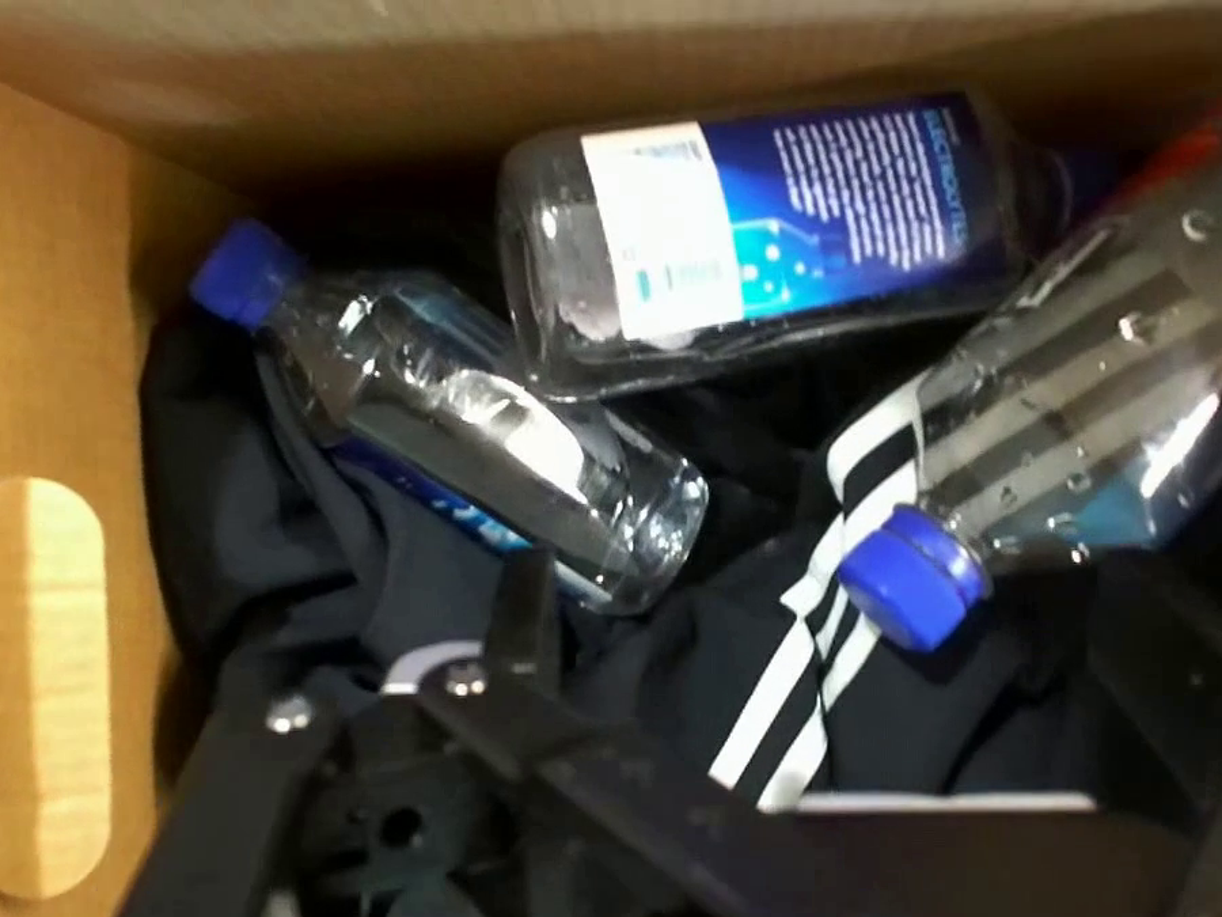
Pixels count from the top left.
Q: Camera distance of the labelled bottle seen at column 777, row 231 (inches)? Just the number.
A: 9.5
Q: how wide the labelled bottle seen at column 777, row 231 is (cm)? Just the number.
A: 5.8
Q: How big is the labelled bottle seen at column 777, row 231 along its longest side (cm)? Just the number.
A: 13.6
